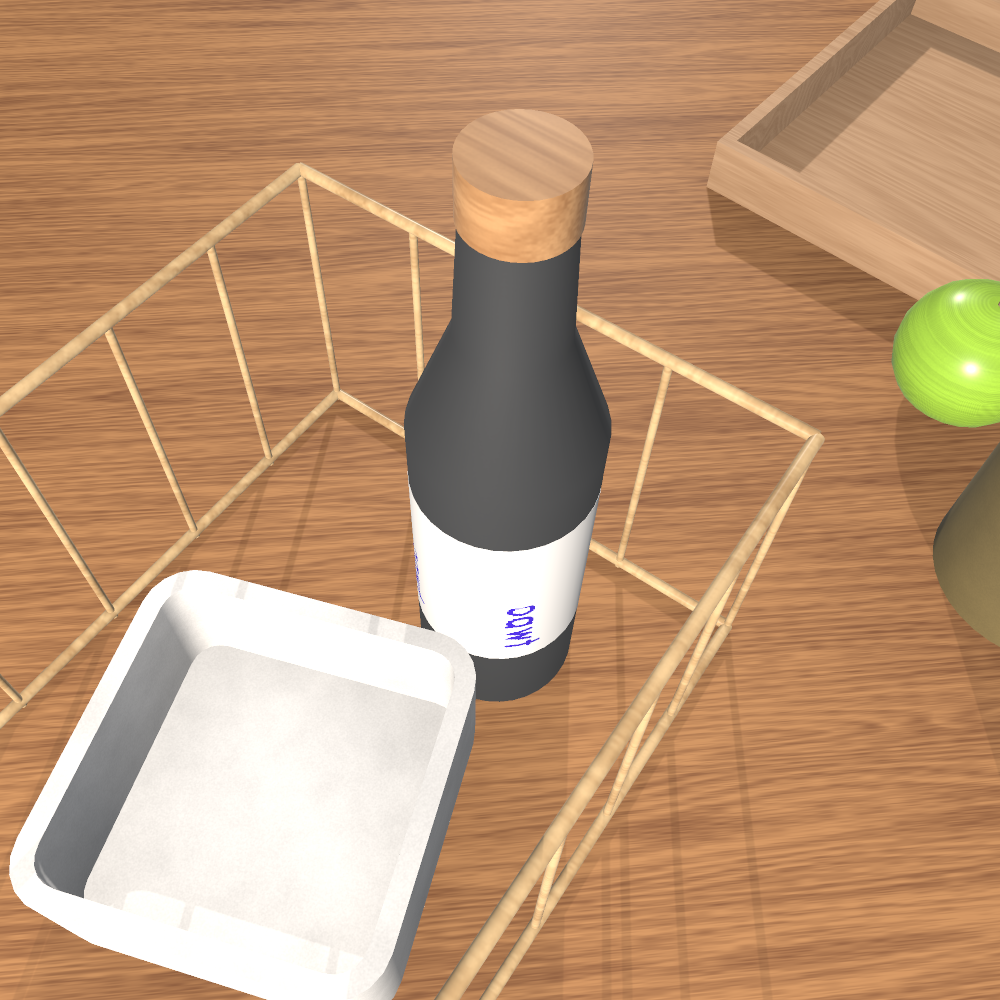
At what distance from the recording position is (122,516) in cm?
43.3

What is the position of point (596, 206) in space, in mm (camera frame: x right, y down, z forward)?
(52, -158, 549)

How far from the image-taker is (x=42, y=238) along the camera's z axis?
0.524m

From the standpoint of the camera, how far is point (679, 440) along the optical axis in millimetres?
464

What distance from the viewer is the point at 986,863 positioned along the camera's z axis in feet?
1.194

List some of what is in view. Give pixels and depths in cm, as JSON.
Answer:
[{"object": "bottle", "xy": [509, 409], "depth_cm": 25.8}]

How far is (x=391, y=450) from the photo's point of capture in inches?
17.96

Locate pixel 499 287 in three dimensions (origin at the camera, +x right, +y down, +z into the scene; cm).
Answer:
(0.0, -4.8, 22.9)

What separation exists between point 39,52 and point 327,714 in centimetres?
46.6

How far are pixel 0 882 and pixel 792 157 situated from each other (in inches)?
20.35

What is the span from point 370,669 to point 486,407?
0.154 m

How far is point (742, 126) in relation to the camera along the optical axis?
0.542 meters

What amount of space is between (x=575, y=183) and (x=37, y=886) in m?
0.255

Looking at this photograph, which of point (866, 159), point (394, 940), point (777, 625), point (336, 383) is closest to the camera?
point (394, 940)

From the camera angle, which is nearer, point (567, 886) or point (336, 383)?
point (567, 886)

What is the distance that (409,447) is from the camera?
286 millimetres

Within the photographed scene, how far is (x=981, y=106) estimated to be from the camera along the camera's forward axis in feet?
1.972

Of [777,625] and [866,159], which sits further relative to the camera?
[866,159]
